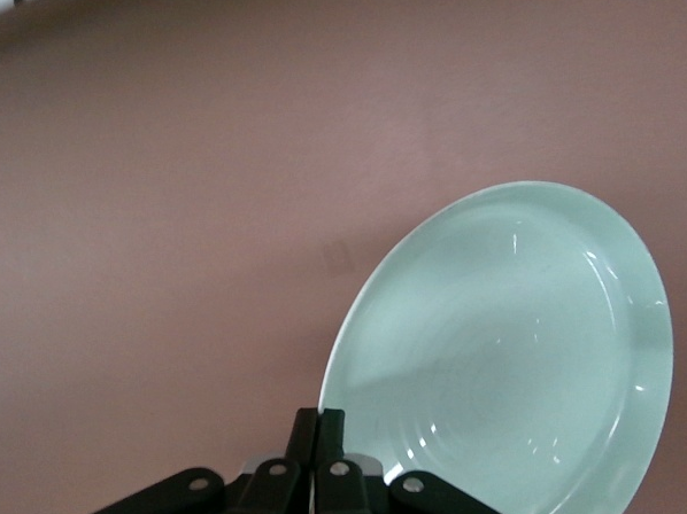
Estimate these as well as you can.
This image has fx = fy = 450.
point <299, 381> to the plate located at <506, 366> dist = 0.253 metres
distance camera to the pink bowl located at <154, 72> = Not visible
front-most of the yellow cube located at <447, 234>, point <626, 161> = Yellow cube not found
